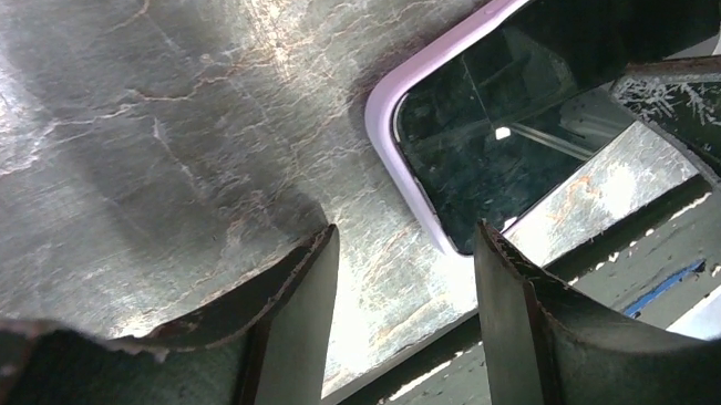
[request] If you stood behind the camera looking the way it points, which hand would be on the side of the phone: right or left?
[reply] right
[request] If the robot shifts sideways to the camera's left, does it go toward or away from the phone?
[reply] away from
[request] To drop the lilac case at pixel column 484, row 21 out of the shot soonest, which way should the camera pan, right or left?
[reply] left
